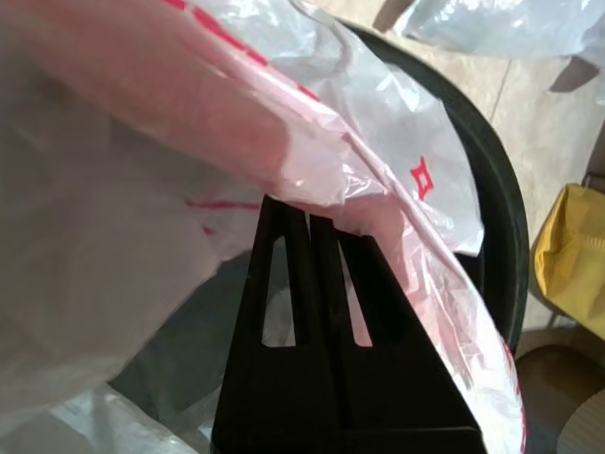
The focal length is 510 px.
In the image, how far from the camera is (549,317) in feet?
2.578

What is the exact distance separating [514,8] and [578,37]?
107mm

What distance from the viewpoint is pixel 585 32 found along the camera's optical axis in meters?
0.506

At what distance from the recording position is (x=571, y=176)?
0.683 meters

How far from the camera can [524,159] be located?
24.74 inches

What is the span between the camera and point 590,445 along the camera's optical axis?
68.5 centimetres

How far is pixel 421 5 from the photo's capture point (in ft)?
1.402

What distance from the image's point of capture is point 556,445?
71.7 centimetres

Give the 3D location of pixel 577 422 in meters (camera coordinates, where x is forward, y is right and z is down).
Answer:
(0.704, 0.362, 0.259)

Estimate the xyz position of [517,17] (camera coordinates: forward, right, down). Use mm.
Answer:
(451, 185, -182)

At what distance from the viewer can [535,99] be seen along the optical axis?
59.6 cm

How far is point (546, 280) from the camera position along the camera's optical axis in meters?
0.703

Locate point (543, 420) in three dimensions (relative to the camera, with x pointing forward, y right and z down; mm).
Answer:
(735, 333, 268)
